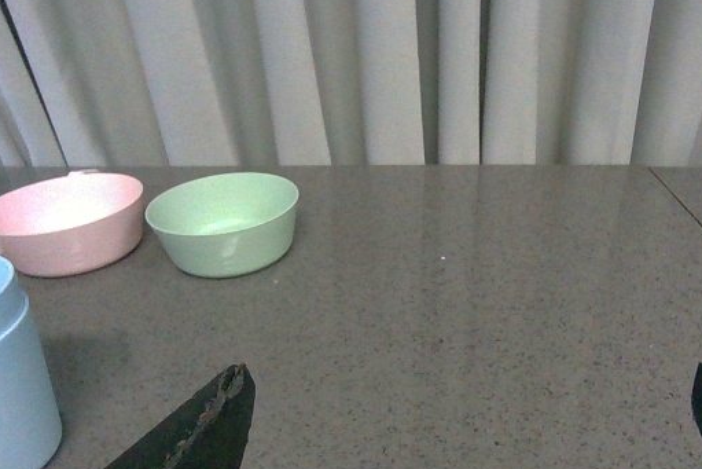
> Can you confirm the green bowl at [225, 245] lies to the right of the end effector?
No.
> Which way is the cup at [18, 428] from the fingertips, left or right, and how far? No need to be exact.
19 cm left.
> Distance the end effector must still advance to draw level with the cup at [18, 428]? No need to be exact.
Around 10 cm.
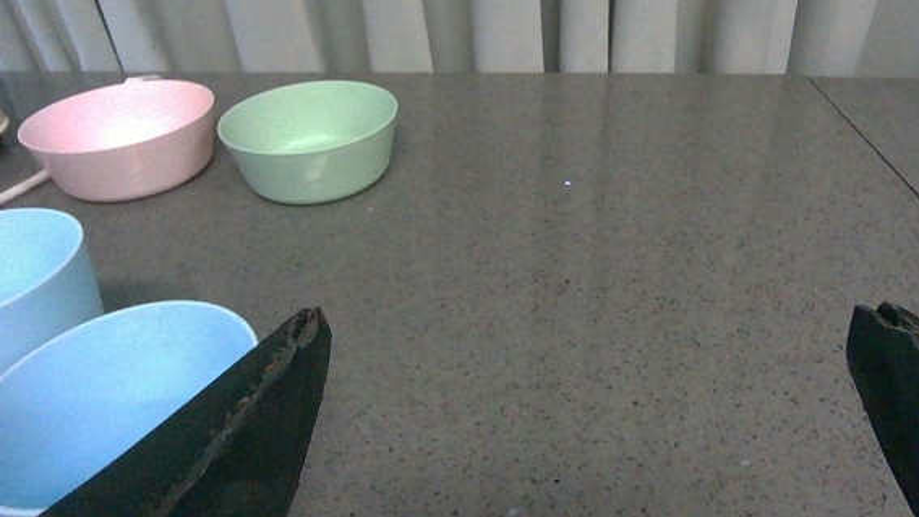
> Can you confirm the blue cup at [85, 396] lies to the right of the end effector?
No.
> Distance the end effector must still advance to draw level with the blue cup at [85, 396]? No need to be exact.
Around 7 cm.
